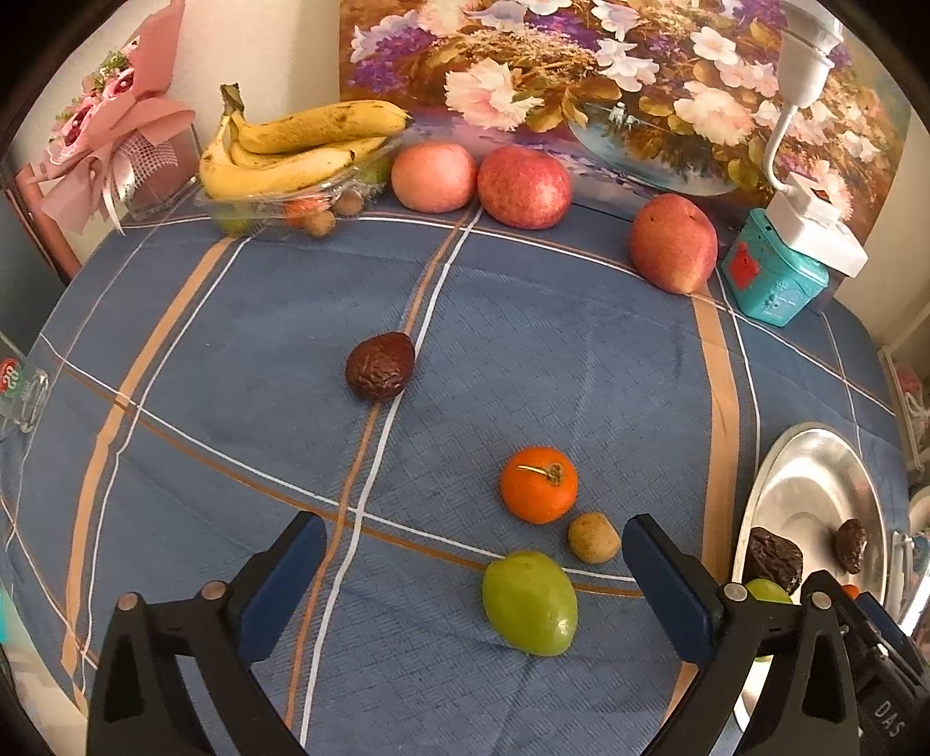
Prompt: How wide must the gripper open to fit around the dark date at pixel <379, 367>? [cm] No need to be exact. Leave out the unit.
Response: 4

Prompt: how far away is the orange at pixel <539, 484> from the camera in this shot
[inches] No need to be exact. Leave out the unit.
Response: 6

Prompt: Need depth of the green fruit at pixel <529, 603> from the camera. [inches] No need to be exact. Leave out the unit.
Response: 5

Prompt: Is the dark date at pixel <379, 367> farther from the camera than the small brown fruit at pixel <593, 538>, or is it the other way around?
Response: dark date

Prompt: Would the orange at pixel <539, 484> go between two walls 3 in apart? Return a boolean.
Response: true

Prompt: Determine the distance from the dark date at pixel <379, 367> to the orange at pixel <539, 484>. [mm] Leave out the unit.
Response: 94

